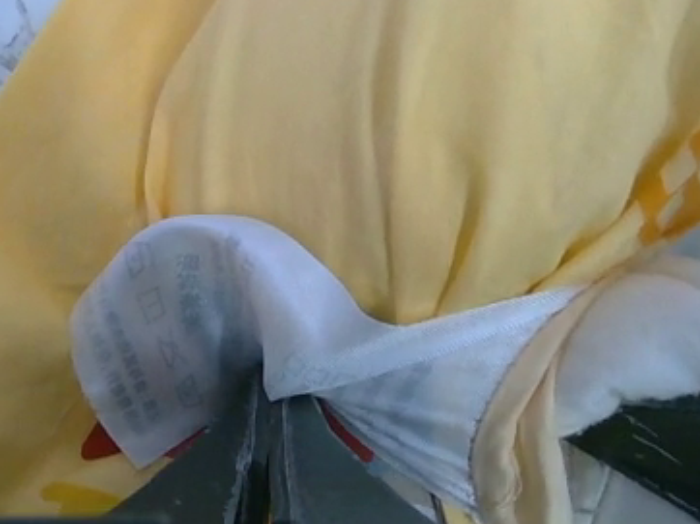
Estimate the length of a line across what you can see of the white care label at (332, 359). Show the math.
Actual size: about 6.9 cm
Edge pixels: (72, 328), (500, 380)
Size in pixels = sqrt((500 - 72)^2 + (380 - 328)^2) = 431 px
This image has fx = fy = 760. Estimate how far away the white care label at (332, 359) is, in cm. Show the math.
Distance = focal length * actual size / size in pixels = 760 * 6.9 / 431 = 12.2 cm
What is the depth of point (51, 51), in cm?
14.1
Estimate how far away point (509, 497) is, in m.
0.116
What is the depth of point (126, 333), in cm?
12.3
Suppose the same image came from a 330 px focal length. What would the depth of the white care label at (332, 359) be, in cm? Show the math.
Distance = focal length * actual size / size in pixels = 330 * 6.9 / 431 = 5.3 cm
